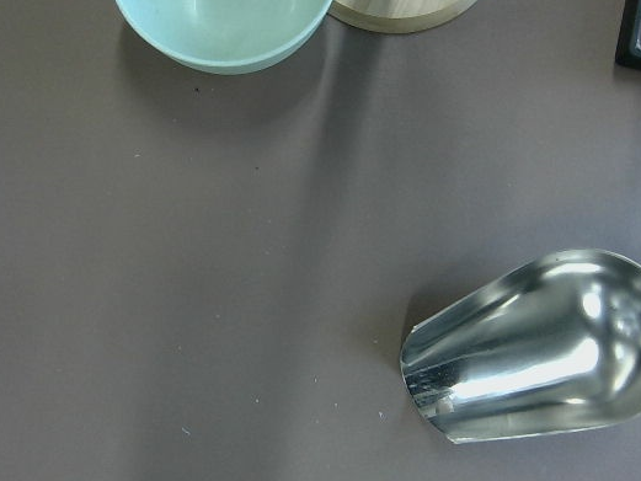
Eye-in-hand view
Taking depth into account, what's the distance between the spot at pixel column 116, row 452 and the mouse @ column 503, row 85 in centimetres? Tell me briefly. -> This photo doesn't show any mouse.
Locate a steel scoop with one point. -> column 548, row 349
